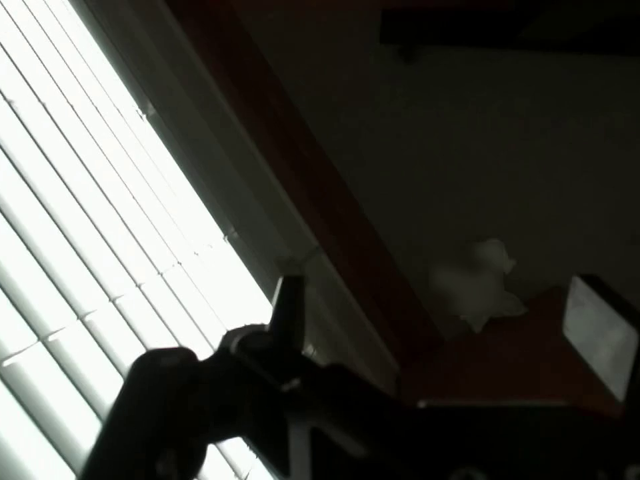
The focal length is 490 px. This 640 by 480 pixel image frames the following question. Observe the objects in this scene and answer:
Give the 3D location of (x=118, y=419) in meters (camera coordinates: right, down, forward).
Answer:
(-0.037, 0.033, 0.092)

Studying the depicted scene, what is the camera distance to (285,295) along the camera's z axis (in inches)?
5.60

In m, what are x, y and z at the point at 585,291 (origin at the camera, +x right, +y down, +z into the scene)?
(0.080, 0.016, 0.145)

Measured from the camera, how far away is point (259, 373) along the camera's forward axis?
10.5cm

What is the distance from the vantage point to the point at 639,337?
0.121 meters

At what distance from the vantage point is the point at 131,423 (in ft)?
0.295

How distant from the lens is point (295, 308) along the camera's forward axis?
13.5 cm

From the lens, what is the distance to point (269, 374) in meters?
0.104

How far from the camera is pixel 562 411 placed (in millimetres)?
93

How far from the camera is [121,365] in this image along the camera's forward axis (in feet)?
1.629

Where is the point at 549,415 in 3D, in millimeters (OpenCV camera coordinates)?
(44, 34, 91)

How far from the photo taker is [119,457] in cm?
8.3
